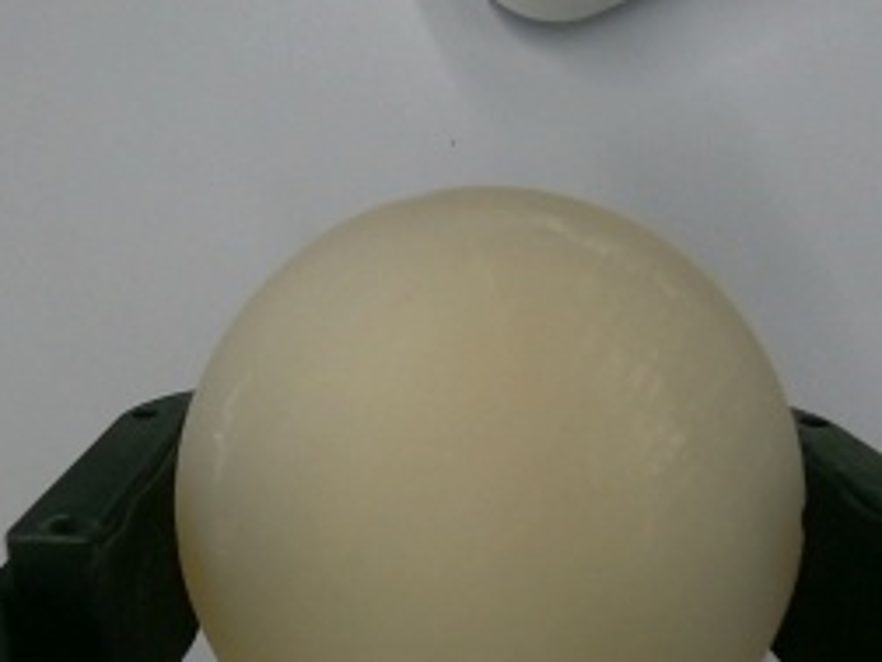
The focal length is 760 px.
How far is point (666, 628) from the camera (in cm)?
7.1
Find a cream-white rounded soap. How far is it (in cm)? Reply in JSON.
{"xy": [491, 481], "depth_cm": 6.9}
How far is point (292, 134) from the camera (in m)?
0.20
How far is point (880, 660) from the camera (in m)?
0.07
